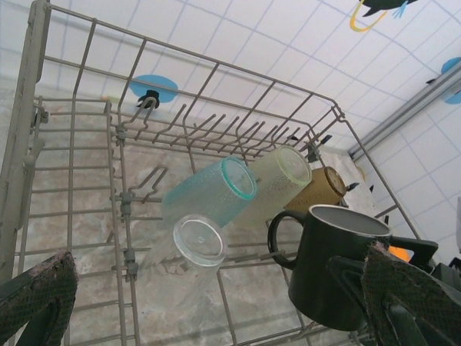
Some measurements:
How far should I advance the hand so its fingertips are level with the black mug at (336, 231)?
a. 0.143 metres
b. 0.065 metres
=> a
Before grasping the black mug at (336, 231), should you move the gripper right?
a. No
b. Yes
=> b
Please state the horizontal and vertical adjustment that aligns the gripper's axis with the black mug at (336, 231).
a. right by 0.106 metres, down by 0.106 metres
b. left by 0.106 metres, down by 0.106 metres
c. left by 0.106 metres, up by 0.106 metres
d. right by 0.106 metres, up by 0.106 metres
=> a
